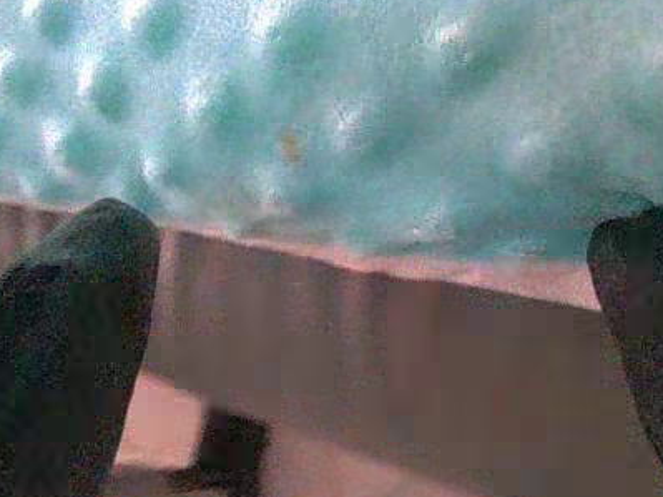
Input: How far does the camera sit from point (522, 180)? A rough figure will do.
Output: 94 millimeters
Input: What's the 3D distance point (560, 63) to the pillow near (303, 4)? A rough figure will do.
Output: 35 millimeters
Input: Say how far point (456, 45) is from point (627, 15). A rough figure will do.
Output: 20 millimeters
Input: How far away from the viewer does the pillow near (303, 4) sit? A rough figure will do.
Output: 89 millimeters
